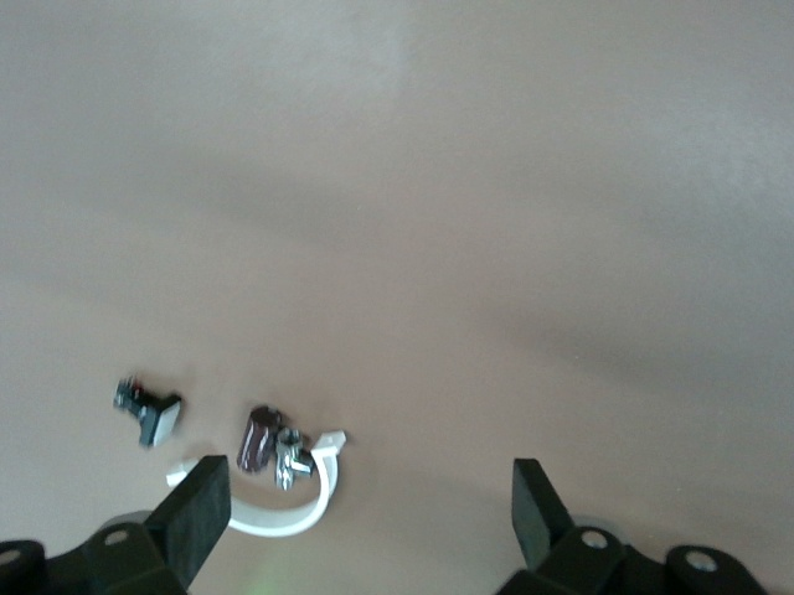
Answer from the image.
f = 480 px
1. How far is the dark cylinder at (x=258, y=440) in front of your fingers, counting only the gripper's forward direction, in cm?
26.6 cm.
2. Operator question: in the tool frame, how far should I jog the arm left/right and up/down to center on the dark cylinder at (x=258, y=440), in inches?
4.7 in left / 3.4 in down.
